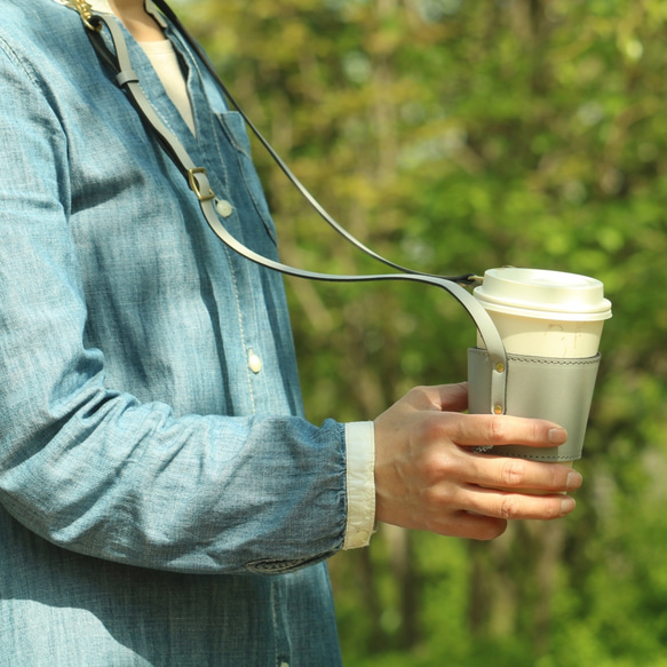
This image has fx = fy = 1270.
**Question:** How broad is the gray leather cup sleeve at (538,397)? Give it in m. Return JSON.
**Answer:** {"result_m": 0.083}

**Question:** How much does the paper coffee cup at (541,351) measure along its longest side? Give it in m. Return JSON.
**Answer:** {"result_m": 0.125}

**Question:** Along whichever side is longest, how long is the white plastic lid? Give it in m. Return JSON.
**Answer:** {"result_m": 0.089}

